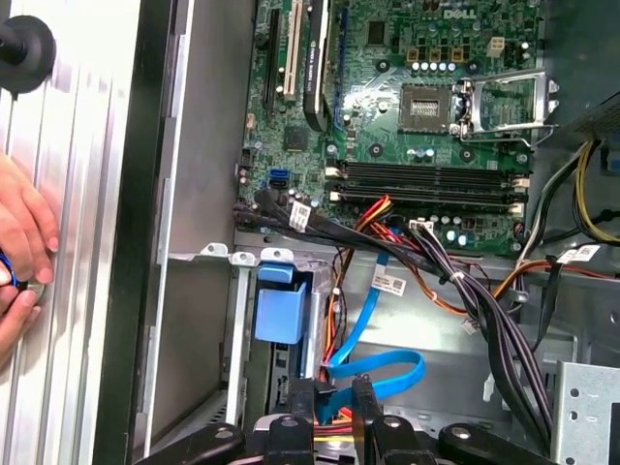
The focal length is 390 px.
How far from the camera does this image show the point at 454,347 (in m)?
0.329

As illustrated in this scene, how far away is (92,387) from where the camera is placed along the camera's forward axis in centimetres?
38.8

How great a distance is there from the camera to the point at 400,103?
327 mm

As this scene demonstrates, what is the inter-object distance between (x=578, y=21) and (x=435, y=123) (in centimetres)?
11.4

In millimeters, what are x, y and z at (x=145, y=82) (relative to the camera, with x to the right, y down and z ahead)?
(-83, -79, 195)

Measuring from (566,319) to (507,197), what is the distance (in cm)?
10.6

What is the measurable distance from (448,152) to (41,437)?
1.593 feet

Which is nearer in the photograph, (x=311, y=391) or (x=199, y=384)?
(x=311, y=391)

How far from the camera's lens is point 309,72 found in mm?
271

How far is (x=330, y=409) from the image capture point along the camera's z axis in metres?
0.152

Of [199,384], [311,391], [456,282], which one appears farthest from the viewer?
[199,384]

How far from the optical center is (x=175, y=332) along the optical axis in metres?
0.258

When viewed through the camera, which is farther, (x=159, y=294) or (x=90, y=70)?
(x=90, y=70)

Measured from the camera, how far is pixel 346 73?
0.338 meters

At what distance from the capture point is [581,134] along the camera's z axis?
282mm

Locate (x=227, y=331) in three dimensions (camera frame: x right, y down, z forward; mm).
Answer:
(-75, 88, 357)

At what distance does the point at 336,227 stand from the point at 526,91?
0.196 metres

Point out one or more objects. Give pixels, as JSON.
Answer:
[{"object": "flat blue disk wire", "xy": [389, 387]}]
